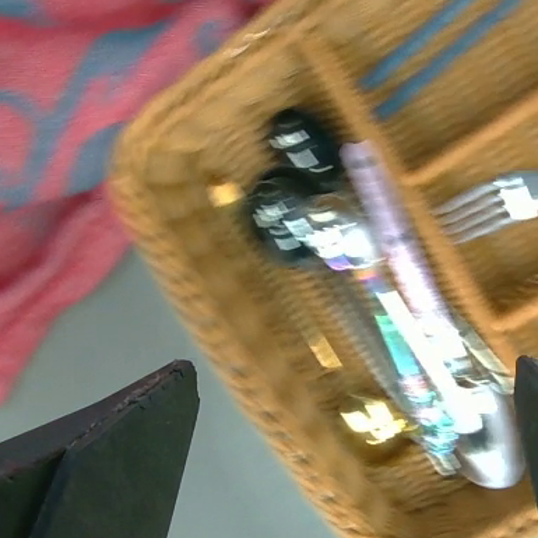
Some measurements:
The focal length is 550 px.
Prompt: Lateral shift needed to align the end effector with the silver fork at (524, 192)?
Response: It's 9.5 centimetres to the right.

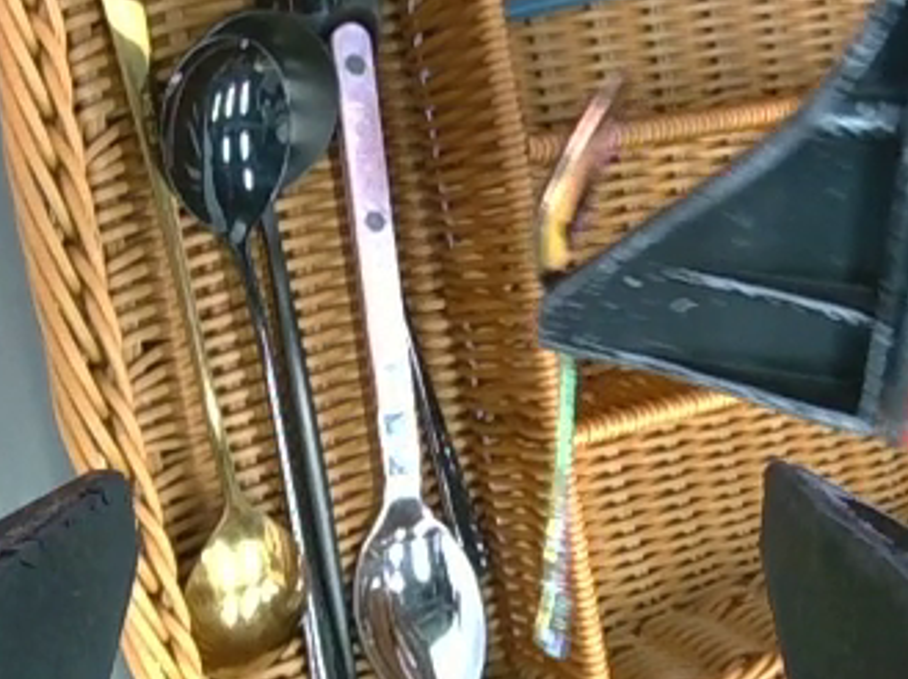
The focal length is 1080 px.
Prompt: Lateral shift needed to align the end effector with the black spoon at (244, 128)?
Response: It's 5.4 centimetres to the left.

